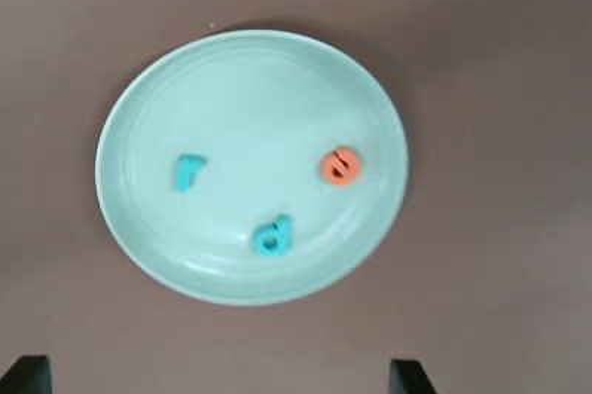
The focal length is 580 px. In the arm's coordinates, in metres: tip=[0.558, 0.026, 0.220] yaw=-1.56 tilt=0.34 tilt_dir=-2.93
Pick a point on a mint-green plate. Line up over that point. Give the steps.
Mint-green plate: at (258, 101)
Where the gripper would land: (216, 106)
Gap right in the image ≈ 0.026 m
Gap up in the image ≈ 0.003 m
Image right, in the arm's axes = (cos(yaw), sin(yaw)) = (cos(-1.56), sin(-1.56)) = (0.011, -1.000)
Image up, in the arm's axes = (-sin(yaw), cos(yaw)) = (1.000, 0.011)
Move = gap right * image right + gap up * image up = 0.026 * (0.011, -1.000) + 0.003 * (1.000, 0.011) = (0.003, -0.026) m
New position = tip + move = (0.558, 0.026) + (0.003, -0.026) = (0.561, 0.000) m
Length of the move = sqrt(0.003^2 + (-0.026)^2) = 0.026 m
Lined up to begin with (within 0.02 m)? 0.026 >= 0.02, so no
